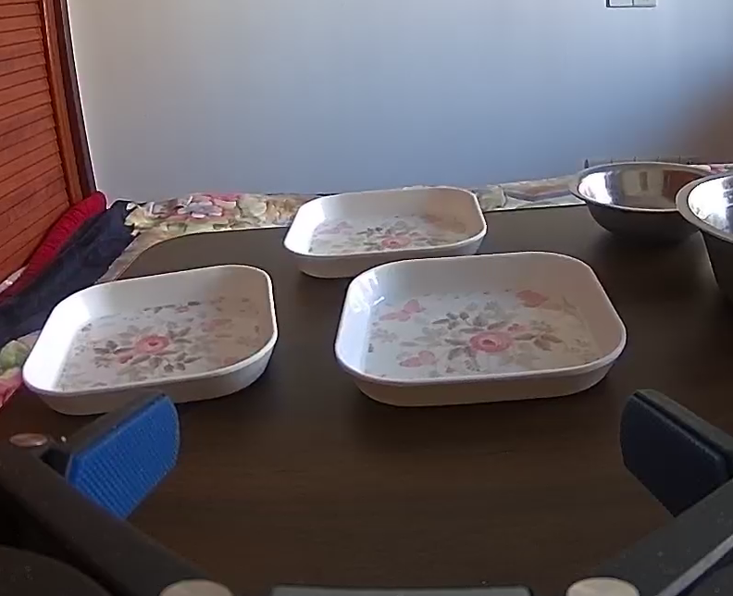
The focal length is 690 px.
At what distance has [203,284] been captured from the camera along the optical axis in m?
0.461

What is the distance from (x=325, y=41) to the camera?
2.078 metres

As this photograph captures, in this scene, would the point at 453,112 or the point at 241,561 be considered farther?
the point at 453,112

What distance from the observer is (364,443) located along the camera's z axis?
0.305 m

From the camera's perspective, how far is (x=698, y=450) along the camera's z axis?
0.105 meters

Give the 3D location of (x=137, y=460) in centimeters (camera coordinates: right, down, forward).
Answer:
(-4.5, 3.2, 12.9)

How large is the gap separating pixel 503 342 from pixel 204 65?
201.8 centimetres

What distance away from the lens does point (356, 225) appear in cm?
57.1

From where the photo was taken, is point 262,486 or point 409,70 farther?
point 409,70

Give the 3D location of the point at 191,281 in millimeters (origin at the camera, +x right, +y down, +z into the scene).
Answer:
(-119, -10, 461)

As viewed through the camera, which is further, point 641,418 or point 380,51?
point 380,51

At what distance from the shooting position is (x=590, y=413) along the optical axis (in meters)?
0.303

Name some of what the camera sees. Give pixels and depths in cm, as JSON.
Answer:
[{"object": "dark table", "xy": [417, 485], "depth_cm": 27.4}]

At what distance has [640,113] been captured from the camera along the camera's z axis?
2090 mm

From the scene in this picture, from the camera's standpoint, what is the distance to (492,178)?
2219 mm

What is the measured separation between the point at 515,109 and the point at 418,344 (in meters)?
1.907

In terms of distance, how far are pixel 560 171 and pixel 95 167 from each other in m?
1.610

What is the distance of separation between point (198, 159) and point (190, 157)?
30 mm
